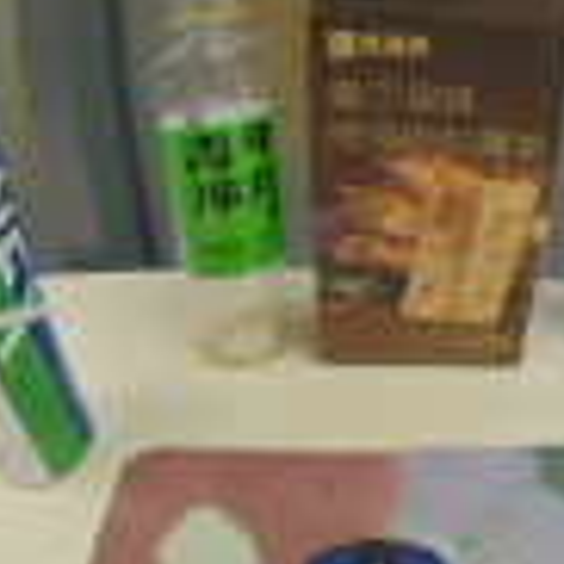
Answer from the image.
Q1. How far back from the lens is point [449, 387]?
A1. 0.285 m

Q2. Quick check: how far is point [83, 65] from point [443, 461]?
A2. 0.412 m

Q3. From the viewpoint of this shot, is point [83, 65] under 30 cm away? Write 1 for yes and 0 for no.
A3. 0

